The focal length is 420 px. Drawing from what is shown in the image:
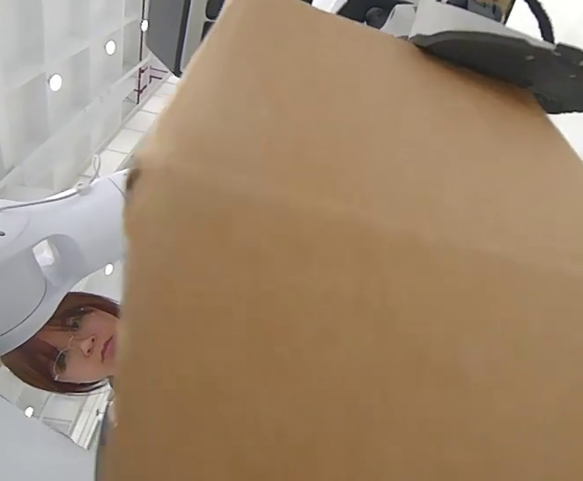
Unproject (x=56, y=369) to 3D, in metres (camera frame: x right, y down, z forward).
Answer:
(-0.400, 0.218, 0.803)

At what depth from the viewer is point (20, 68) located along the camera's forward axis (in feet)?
14.849

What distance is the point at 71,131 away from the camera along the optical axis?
212.80 inches

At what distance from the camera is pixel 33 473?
282 millimetres

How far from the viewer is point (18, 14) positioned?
13.957 feet

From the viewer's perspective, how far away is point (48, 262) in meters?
0.453

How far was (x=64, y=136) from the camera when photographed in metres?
5.374

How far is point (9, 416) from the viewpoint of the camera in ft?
0.992

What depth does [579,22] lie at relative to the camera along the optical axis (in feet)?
1.144

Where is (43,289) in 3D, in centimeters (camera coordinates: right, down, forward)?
(-23.9, 4.6, 44.9)

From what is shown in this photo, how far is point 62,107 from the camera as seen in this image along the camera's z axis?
5.295 metres
